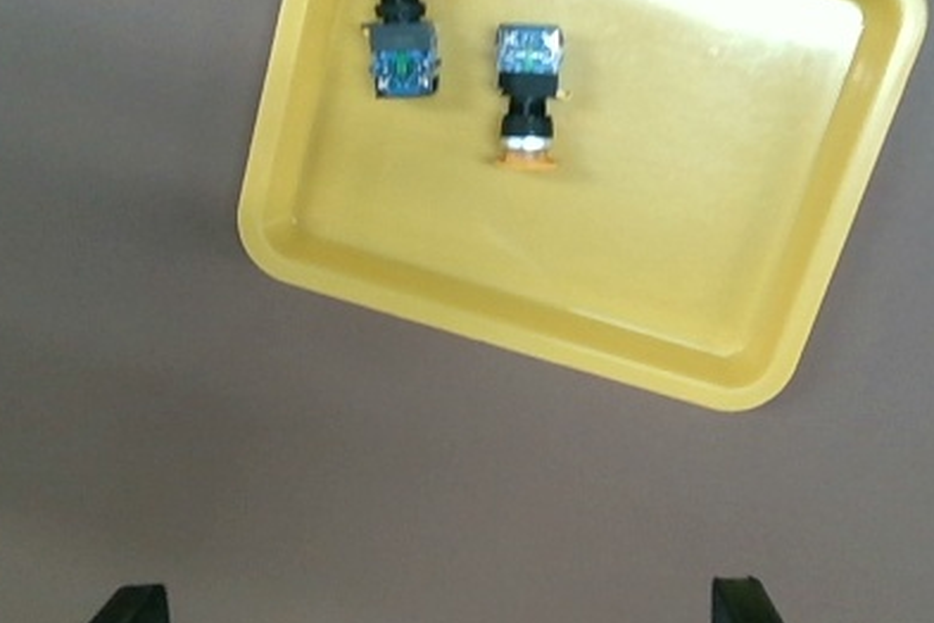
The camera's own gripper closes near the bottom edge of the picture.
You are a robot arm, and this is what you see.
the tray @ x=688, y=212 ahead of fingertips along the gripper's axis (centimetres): 38
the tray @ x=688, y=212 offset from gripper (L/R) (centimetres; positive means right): 12
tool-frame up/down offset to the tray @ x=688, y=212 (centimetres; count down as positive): -4
